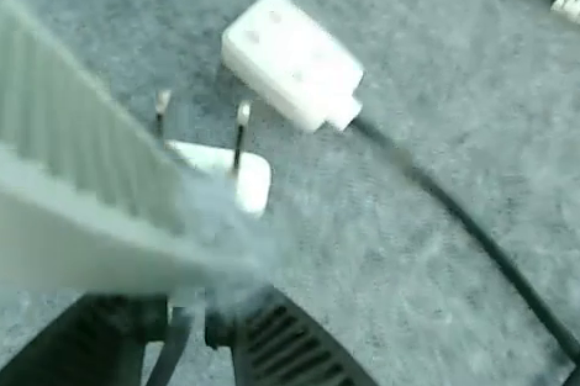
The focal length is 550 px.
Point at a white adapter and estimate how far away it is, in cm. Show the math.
Location: (279, 51)
Opposite edges: (239, 17), (356, 117)
Apparent size = √((356 - 239)² + (117 - 17)²) = 154 px
True size ≈ 5.6 cm
Distance from the camera = focal length · true size / apparent size = 550 · 5.6 / 154 = 20.0 cm
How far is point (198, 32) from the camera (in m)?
0.223
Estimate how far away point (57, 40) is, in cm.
21.9
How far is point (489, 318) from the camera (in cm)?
19.1
